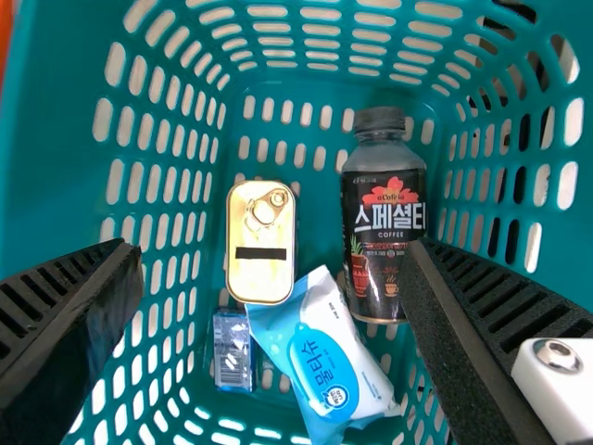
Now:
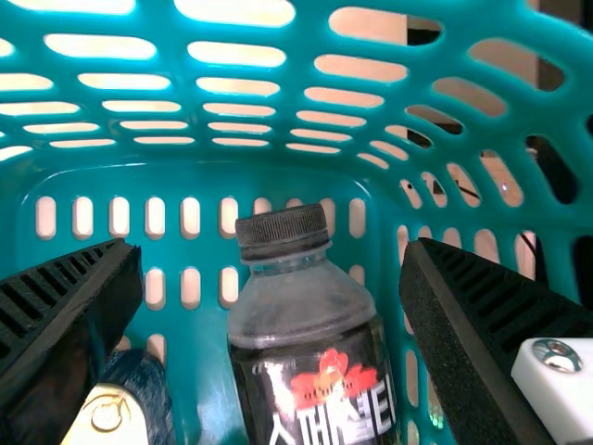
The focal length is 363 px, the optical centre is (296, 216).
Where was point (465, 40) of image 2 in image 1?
[472, 16]
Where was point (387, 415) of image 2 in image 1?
[420, 222]
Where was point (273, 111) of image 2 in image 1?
[385, 51]
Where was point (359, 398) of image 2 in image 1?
[405, 205]
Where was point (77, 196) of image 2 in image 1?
[267, 97]
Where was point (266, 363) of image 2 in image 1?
[361, 178]
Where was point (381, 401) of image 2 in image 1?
[418, 212]
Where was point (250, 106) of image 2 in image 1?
[374, 47]
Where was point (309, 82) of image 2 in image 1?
[405, 35]
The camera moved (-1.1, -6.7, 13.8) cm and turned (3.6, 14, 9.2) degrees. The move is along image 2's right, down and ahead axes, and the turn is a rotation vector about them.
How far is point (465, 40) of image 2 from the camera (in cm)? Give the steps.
In image 1: (472, 16)
Lens distortion: small
With the camera's turn undone = (472, 16) rotated by (-3.6, -14, -9.2) degrees = (341, 41)
Shift in x = 341 - 465 = -124 px
Pixels from centre = 341 - 296 = 45 px
Depth = (focal length * move right - pixels from centre * move ahead) / shift = (363 * (-1.1) - 45 * 13.8) / (-124) = (-399.3 - 621) / (-124) = -1020.3 / (-124) = 8.2 cm
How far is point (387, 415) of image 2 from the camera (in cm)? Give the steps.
In image 1: (420, 222)
Lens distortion: small
With the camera's turn undone = (420, 222) rotated by (-3.6, -14, -9.2) degrees = (328, 232)
Shift in y = 232 - 415 = -183 px
Pixels from centre = 232 - 216 = 16 px
Depth = (focal length * move down - pixels from centre * move ahead) / shift = (363 * (-6.7) - 16 * 13.8) / (-183) = (-2432.1 - 220.8) / (-183) = -2652.9 / (-183) = 14.5 cm
